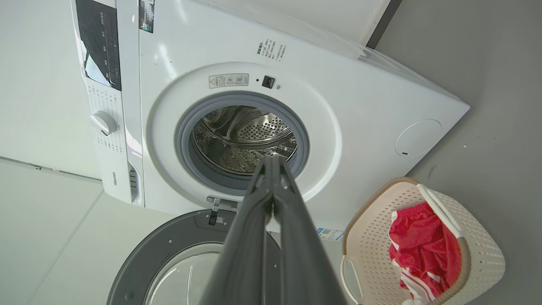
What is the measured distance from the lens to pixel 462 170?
47.6cm

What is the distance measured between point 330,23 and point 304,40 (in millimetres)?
621

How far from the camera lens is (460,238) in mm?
313

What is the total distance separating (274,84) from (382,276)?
1.847ft

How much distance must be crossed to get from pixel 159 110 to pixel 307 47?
34.1 centimetres

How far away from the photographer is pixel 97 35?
1.222 feet

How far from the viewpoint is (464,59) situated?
20.86 inches

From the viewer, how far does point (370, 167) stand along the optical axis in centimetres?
56.0

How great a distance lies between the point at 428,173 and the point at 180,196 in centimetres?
70.4

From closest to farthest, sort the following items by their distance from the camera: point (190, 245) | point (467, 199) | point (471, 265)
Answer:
point (471, 265) < point (467, 199) < point (190, 245)

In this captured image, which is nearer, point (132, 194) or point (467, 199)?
point (467, 199)

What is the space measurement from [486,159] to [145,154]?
78.9 cm

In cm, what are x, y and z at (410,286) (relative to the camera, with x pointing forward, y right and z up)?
(43.2, 30.3, -29.4)

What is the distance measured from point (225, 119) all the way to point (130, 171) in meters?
0.425

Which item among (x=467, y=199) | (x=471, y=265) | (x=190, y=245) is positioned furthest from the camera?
(x=190, y=245)

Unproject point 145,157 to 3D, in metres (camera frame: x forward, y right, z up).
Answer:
(0.539, -0.317, -0.021)

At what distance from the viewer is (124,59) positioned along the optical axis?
394mm

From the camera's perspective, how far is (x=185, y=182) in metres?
0.623

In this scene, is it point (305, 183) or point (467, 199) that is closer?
point (467, 199)

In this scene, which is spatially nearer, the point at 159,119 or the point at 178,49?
the point at 178,49

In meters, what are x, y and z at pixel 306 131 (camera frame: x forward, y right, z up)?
(0.512, 0.092, 0.045)

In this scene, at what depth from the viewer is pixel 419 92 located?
43.2cm

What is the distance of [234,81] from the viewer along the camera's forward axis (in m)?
0.434
